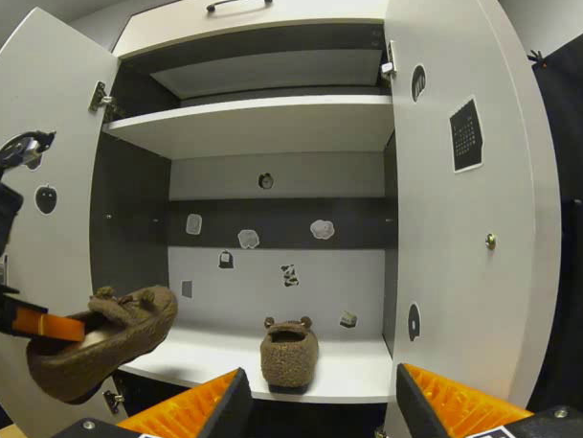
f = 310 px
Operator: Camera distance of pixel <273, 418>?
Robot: Approx. 52.7 cm
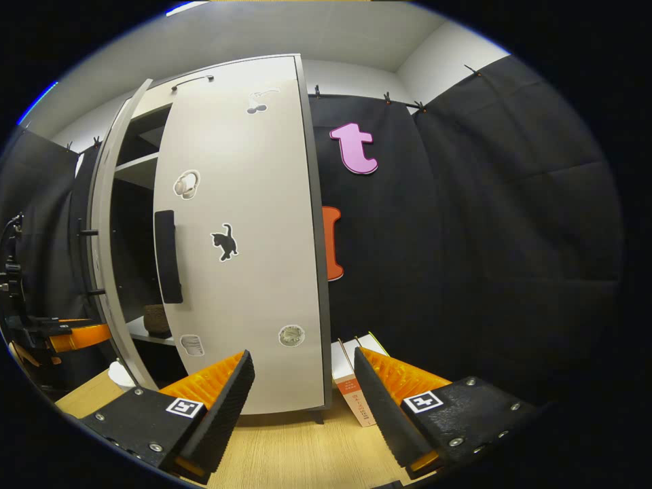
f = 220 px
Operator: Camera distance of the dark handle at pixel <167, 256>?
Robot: Approx. 24.0 cm
